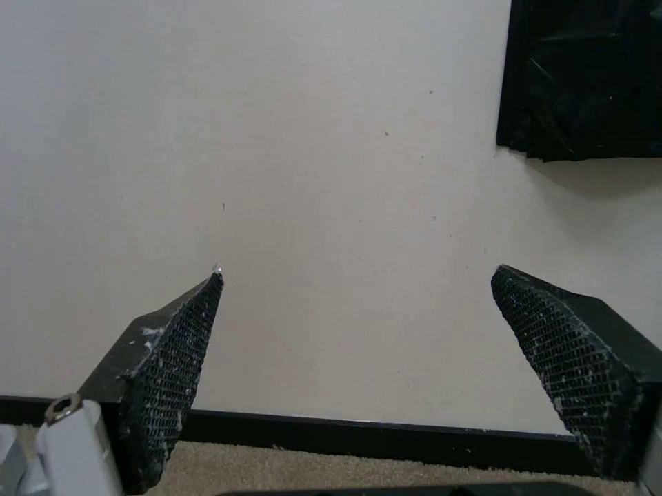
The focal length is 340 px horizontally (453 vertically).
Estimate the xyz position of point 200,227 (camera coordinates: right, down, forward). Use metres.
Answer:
(-0.222, -0.030, 0.565)

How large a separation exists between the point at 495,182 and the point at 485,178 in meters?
0.015

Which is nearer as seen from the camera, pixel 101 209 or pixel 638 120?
pixel 638 120

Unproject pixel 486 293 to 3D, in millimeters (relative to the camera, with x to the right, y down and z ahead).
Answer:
(241, 49, 520)

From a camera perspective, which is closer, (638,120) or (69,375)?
(638,120)

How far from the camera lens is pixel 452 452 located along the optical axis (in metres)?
0.577

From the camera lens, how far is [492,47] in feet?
1.469

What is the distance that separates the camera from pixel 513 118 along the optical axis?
0.457m

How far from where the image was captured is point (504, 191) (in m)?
0.485

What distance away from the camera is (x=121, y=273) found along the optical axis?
0.606 m

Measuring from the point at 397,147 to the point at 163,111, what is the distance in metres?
0.371

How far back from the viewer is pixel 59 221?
602 millimetres

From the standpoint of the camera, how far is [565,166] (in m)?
0.465

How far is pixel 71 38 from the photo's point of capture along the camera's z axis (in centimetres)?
52.7

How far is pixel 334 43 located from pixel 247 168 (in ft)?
0.632

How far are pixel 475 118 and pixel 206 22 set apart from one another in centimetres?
40.5

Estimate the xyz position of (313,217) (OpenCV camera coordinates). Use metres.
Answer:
(-0.029, -0.041, 0.534)

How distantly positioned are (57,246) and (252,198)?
0.392 m

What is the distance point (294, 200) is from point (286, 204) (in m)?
0.013

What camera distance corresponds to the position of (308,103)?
498 mm

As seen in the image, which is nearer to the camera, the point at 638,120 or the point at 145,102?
the point at 638,120
